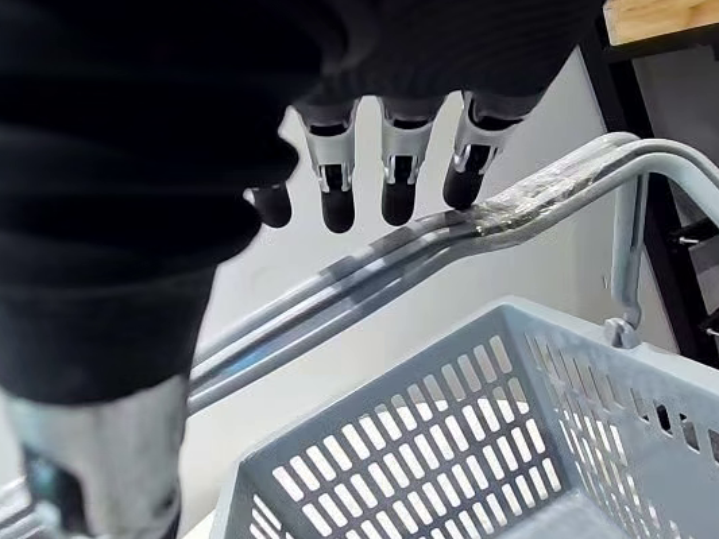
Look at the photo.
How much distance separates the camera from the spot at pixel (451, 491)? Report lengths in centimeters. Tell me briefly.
Depth: 36.1 cm.
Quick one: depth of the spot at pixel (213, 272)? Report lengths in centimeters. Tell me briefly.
Roughly 6.8 cm.
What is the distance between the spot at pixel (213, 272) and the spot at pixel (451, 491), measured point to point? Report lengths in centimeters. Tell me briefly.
About 36.8 cm.
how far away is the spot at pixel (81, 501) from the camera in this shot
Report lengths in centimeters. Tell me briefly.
6.9 cm.
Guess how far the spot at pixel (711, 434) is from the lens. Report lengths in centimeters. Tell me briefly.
Estimated at 19.0 cm.
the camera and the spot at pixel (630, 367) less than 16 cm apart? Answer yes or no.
No.
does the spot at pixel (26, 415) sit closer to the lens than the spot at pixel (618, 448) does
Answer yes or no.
Yes.
